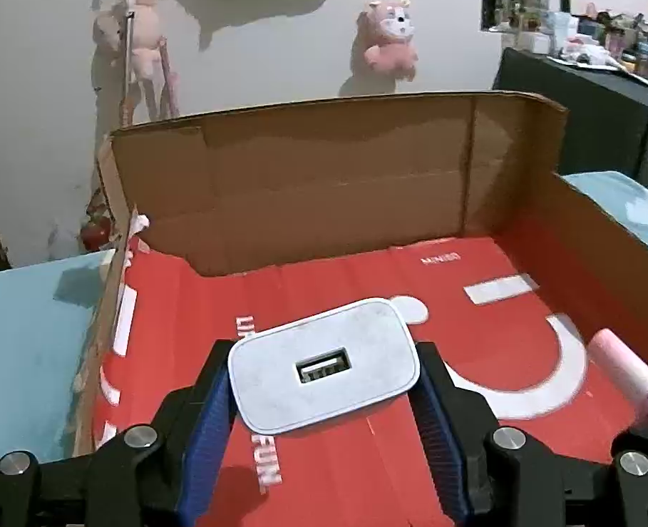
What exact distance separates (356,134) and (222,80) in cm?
101.9

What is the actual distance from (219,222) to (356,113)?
0.437 ft

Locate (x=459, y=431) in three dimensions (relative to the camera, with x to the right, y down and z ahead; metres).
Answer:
(0.026, 0.033, 0.079)

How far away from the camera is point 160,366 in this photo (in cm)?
25.5

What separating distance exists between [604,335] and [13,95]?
4.862 feet

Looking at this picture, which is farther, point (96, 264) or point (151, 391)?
point (96, 264)

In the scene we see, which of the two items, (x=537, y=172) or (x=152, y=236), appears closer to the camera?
(x=152, y=236)

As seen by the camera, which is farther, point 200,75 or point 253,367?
point 200,75

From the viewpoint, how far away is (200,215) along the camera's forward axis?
1.073 ft

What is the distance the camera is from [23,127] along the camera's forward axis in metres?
1.10

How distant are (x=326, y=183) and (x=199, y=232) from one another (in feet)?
0.35

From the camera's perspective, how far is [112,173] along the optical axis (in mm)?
278

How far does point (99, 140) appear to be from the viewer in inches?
47.03

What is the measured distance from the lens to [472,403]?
0.09 m

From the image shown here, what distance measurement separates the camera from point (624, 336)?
264 millimetres

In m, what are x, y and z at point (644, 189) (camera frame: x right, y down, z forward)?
(0.435, -0.094, 0.474)

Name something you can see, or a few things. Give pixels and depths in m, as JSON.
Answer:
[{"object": "white USB charger", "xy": [324, 366], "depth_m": 0.102}, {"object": "red floor", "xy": [363, 470], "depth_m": 0.218}]

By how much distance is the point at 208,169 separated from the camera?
1.011ft
